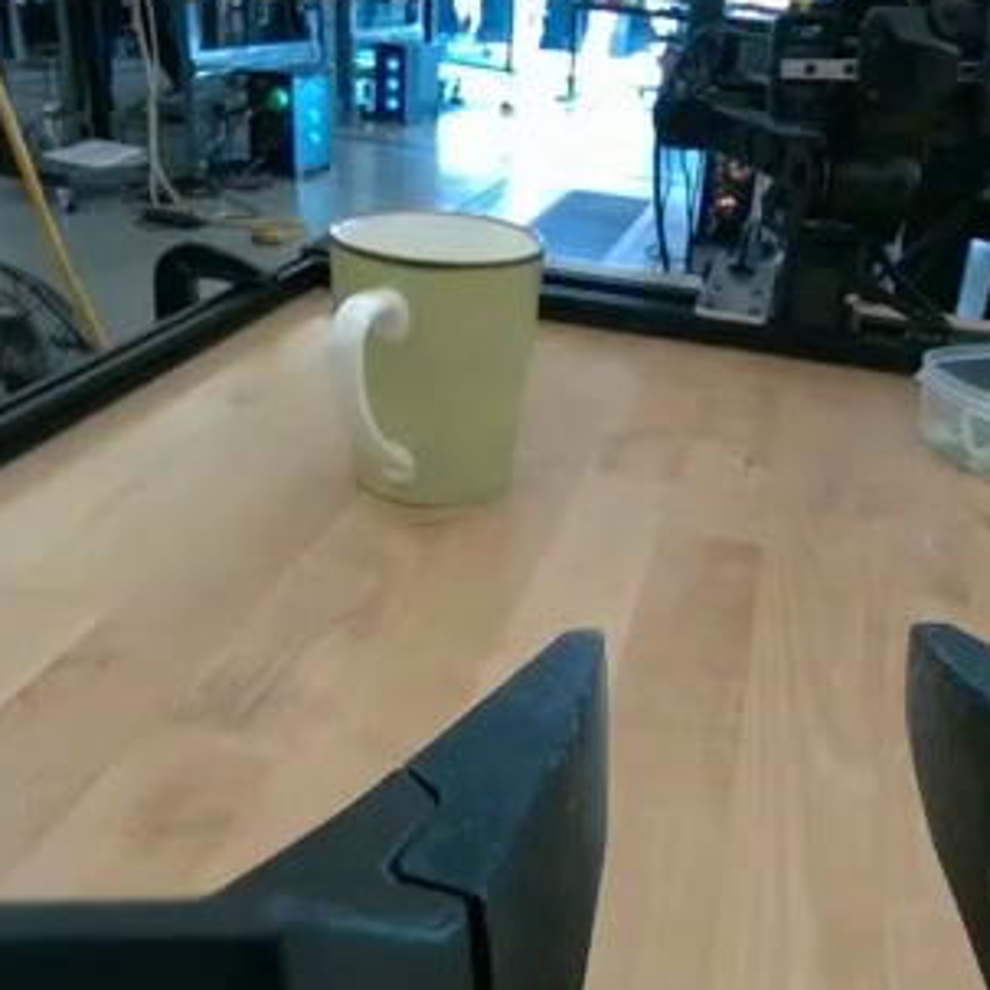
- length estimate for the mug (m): 0.136
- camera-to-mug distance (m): 0.434
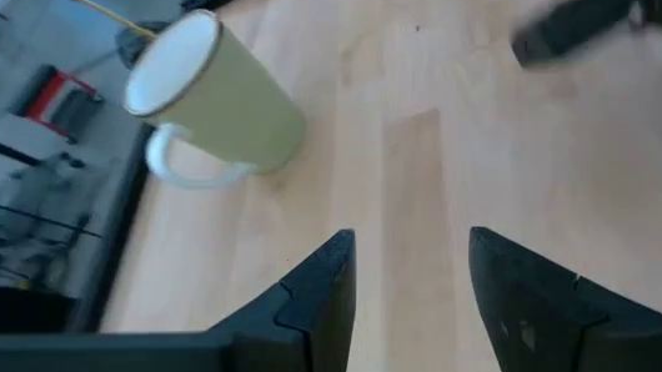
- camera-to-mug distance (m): 0.275
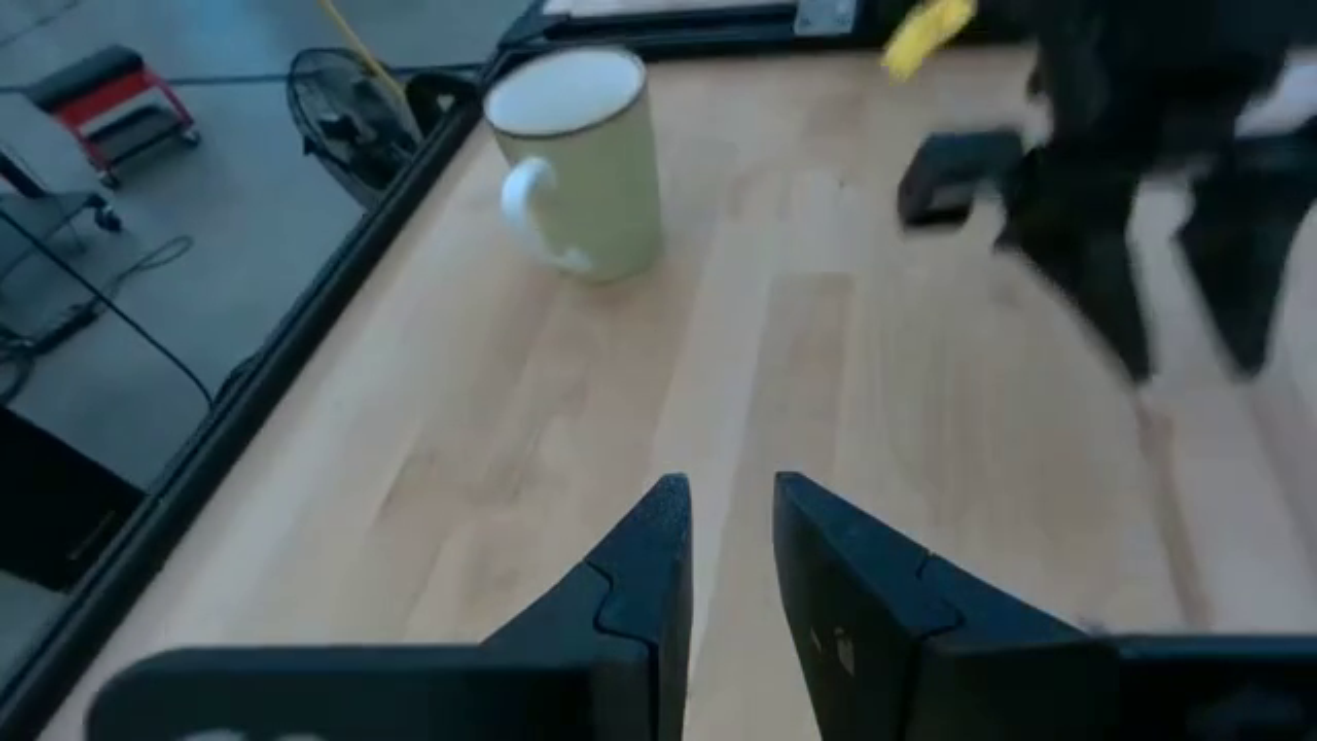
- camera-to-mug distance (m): 0.369
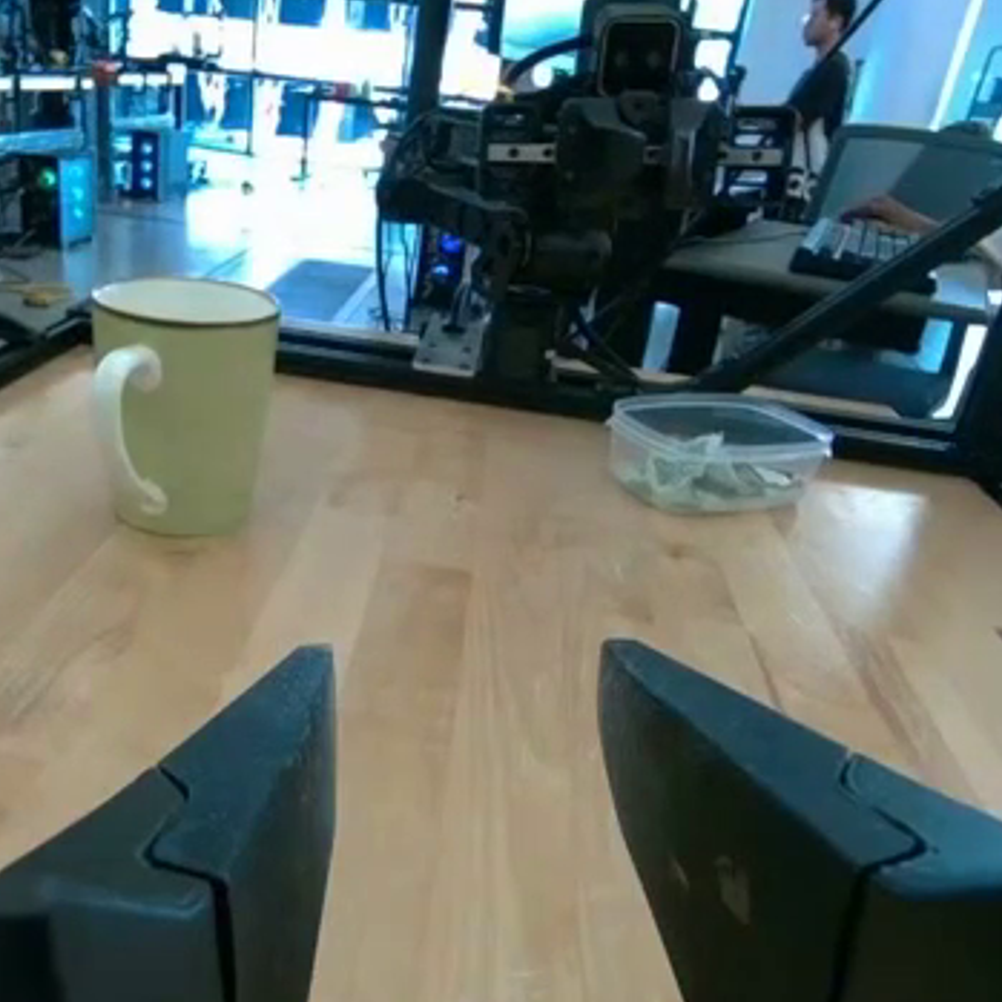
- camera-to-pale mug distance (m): 0.434
